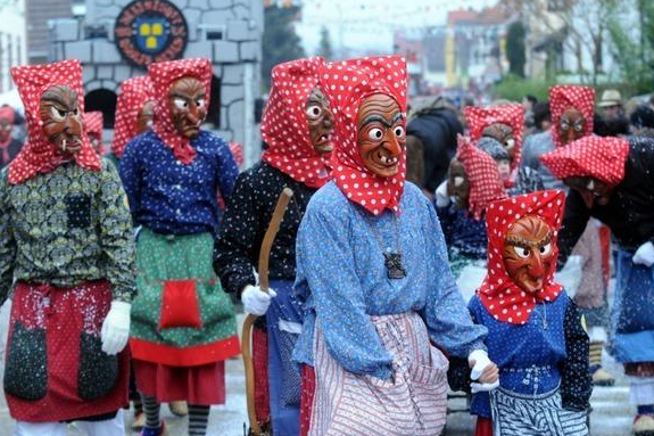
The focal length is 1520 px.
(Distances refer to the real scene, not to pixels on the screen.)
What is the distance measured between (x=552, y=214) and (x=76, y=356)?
2.03 metres

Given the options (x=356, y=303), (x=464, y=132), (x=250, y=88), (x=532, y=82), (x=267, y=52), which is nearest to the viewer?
(x=356, y=303)

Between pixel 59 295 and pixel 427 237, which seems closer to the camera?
pixel 427 237

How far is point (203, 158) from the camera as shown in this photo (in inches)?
292

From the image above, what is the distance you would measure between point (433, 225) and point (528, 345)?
2.64 ft

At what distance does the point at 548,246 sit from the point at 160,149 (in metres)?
2.58

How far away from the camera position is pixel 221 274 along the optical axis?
19.8 feet

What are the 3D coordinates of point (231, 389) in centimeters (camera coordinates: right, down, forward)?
(-59, 107, 950)

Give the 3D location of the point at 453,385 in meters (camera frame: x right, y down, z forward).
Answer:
(0.43, 0.57, 5.17)

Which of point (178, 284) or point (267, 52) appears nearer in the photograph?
point (178, 284)

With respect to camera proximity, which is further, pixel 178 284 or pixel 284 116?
pixel 178 284

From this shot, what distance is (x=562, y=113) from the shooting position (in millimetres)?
9850

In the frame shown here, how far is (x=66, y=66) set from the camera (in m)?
6.26

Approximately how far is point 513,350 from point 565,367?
207mm

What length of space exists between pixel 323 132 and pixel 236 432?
277 centimetres

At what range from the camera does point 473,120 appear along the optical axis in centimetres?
905

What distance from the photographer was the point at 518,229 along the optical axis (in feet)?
17.7

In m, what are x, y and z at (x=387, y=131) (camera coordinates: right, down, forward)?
(0.19, -0.27, 4.72)

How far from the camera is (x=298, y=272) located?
491 cm

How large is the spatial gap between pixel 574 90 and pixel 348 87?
5152 millimetres

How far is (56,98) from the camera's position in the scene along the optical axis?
6.12m

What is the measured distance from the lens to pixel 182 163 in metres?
7.37

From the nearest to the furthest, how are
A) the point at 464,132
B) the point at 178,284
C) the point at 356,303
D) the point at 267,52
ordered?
the point at 356,303, the point at 178,284, the point at 464,132, the point at 267,52
